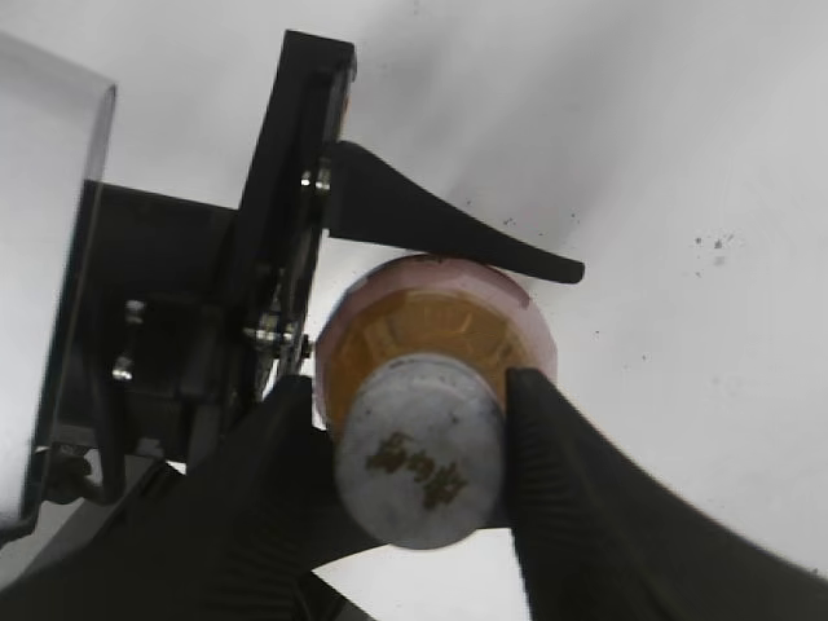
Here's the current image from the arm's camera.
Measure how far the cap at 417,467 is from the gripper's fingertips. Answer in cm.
1.8 centimeters.
